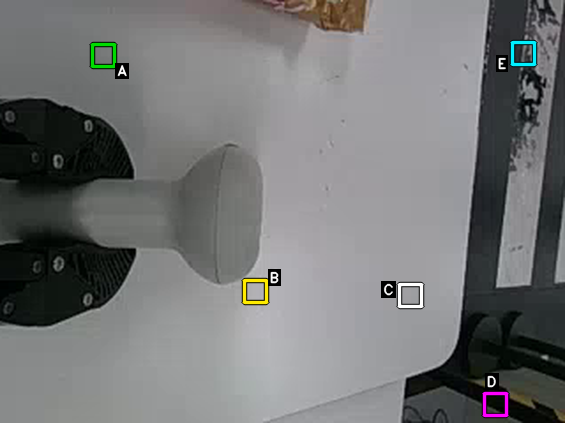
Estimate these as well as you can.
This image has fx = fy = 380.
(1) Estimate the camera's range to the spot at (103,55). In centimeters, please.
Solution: About 20.9cm from the camera.
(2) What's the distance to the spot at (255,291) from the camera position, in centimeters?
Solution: About 28.2cm.
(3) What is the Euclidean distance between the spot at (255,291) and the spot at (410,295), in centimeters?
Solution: approx 18.3cm
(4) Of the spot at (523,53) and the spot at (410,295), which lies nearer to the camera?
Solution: It looks like the spot at (410,295) is nearer.
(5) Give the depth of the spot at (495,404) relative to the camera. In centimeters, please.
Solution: Its depth is about 118.2cm.
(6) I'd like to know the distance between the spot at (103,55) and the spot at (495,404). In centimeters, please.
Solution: That's roughly 138.7cm.
